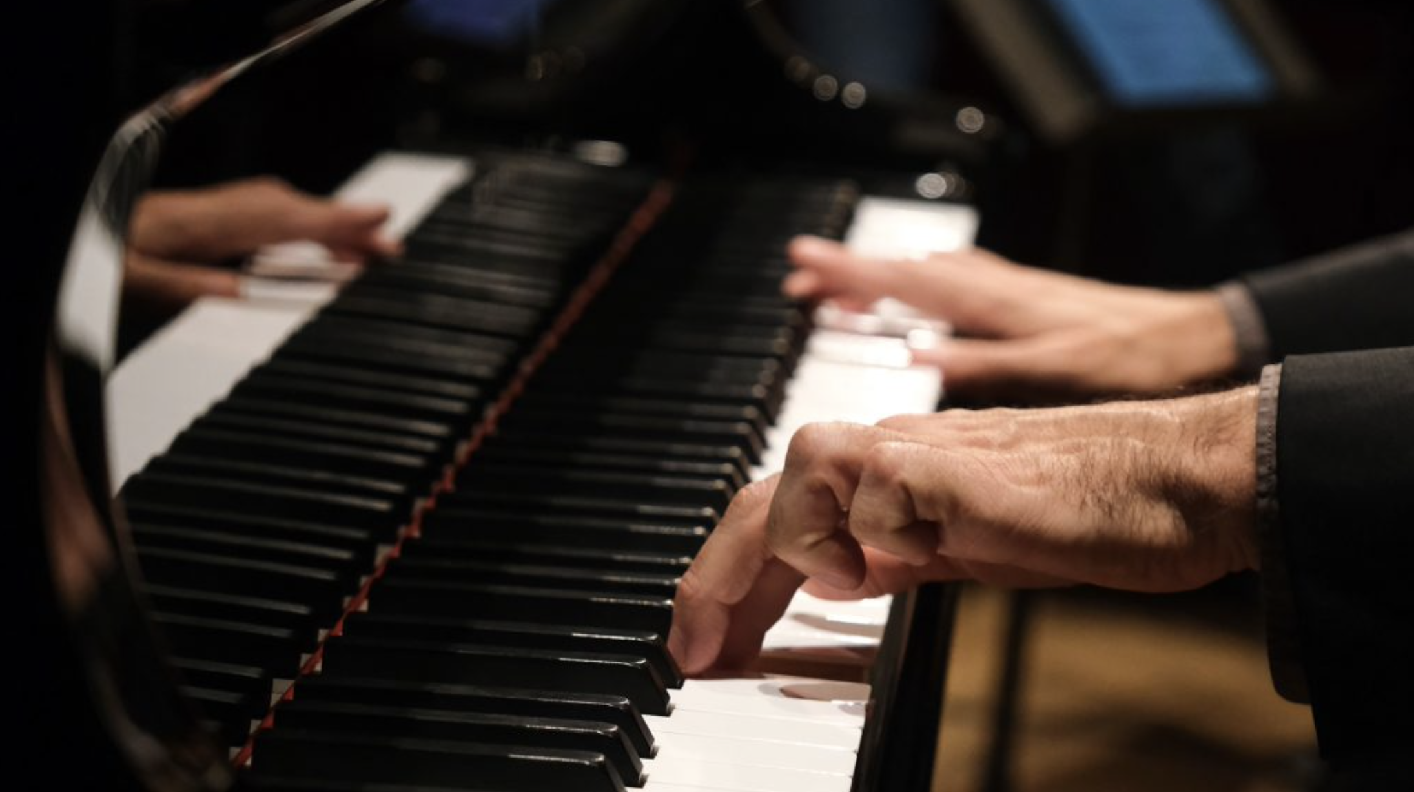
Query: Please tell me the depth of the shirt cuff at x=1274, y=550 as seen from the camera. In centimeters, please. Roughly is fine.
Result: ~69cm
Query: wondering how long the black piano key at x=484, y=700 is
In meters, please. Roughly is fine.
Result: ~0.09m
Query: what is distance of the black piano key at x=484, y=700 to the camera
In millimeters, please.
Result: ~665mm
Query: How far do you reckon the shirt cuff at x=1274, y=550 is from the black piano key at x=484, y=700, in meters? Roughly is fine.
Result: ~0.22m
